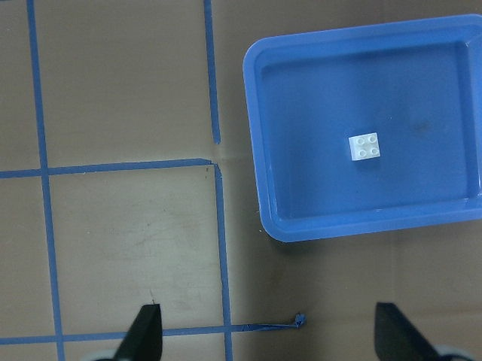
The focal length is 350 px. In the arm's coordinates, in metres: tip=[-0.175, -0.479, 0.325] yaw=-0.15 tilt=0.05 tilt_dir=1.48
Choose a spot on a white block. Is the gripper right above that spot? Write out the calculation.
White block: at (364, 146)
Spot straight below the gripper: (252, 210)
Offset right in the image ≈ 0.149 m
Offset up in the image ≈ 0.087 m
Image right, in the arm's axes = (cos(yaw), sin(yaw)) = (cos(-0.15), sin(-0.15)) = (0.989, -0.149)
Image up, in the arm's axes = (-sin(yaw), cos(yaw)) = (0.149, 0.989)
Move = offset right * image right + offset up * image up = 0.149 * (0.989, -0.149) + 0.087 * (0.149, 0.989) = (0.160, 0.064) m
Goal = tip + move = (-0.175, -0.479) + (0.160, 0.064) = (-0.015, -0.415) m
Length of the move = sqrt(0.160^2 + 0.064^2) = 0.172 m
Lined up (within 0.02 m)? 0.172 >= 0.02, so no
